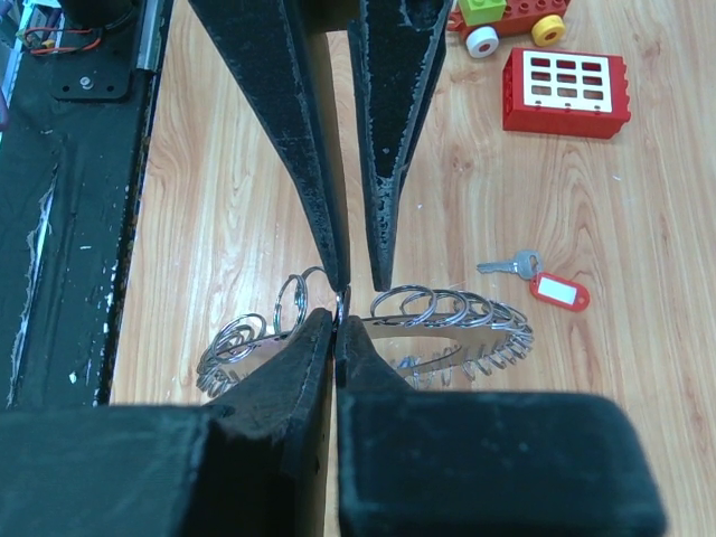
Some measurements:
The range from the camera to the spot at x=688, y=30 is 46 centimetres.
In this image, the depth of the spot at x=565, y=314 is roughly 38 centimetres.
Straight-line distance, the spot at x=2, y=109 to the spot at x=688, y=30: 64 centimetres.
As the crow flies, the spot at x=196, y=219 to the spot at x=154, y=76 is 16 centimetres.
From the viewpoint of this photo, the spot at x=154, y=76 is 44 centimetres away.
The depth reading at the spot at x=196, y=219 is 40 centimetres.
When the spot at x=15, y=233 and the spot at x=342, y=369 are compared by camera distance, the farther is the spot at x=15, y=233.
